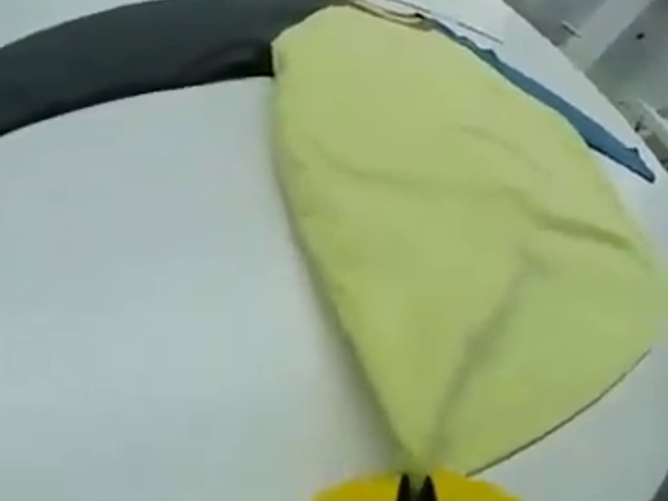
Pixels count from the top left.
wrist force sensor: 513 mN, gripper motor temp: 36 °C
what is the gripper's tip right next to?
the narrow end of the yellowish cloth
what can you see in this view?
a pale yellow-green cloth, a dark strip, something flat and blue, a white surface and the yellow gripper tips.
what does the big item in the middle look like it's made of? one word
fabric
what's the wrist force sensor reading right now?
513 mN
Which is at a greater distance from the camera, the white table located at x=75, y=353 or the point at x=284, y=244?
the point at x=284, y=244
